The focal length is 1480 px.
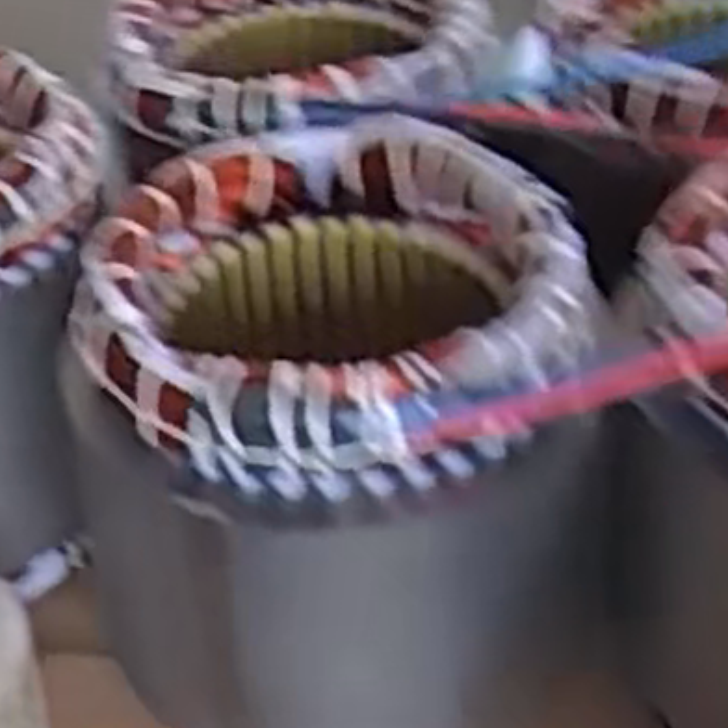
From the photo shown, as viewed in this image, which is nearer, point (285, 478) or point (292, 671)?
point (285, 478)

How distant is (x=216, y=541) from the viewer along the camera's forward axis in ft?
1.400

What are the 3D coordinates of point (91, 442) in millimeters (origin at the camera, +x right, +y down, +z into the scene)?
(-79, 23, 432)

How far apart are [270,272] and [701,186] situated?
0.135 m

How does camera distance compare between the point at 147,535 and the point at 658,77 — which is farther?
the point at 658,77

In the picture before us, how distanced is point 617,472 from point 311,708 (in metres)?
0.113

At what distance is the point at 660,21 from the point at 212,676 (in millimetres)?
303

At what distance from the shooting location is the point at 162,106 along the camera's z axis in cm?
50.1

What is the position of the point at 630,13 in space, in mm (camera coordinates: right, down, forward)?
(102, -134, 564)

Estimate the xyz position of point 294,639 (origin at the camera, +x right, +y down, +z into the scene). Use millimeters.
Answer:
(-20, 79, 437)

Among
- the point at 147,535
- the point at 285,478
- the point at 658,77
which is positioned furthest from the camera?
the point at 658,77

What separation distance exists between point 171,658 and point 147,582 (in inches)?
0.94

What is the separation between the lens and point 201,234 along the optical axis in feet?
1.504

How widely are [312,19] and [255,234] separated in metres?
0.156

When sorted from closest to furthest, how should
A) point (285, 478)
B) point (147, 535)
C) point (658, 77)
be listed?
point (285, 478) < point (147, 535) < point (658, 77)

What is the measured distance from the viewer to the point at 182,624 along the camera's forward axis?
44.2cm

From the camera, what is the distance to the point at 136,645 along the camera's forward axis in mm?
452

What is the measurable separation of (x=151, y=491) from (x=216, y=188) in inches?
3.69

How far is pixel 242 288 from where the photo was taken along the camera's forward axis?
46.7cm

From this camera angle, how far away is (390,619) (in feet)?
1.429

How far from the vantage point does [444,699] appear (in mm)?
445

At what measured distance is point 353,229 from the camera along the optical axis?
47.0 centimetres
